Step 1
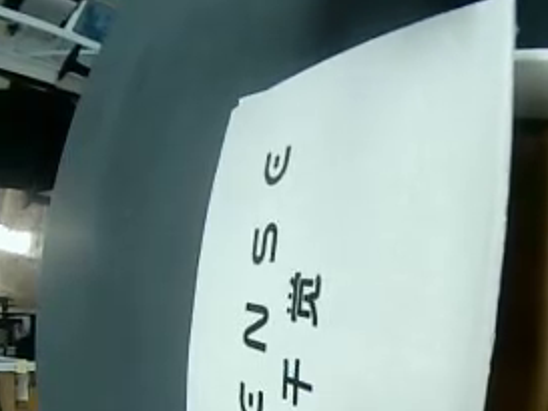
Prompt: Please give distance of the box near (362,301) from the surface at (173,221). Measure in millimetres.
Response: 207

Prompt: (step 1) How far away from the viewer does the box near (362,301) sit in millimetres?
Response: 111

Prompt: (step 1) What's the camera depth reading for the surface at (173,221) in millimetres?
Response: 293

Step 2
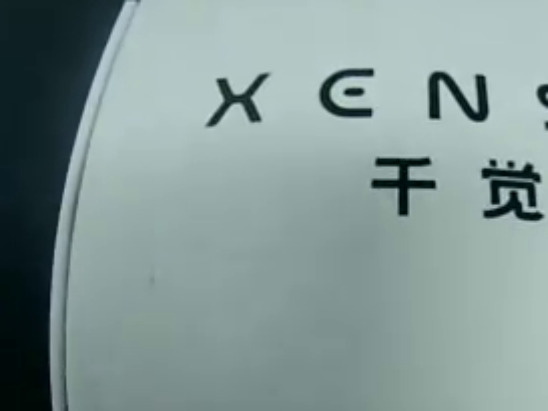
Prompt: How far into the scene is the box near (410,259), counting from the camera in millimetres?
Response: 83

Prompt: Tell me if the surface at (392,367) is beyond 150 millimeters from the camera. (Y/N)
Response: N

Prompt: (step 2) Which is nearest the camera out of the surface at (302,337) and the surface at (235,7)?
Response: surface at (302,337)

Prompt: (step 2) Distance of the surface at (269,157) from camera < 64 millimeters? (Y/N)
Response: N

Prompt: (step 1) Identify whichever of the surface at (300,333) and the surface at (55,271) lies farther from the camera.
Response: surface at (55,271)

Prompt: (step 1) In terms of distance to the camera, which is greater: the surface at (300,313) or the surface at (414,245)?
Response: surface at (300,313)

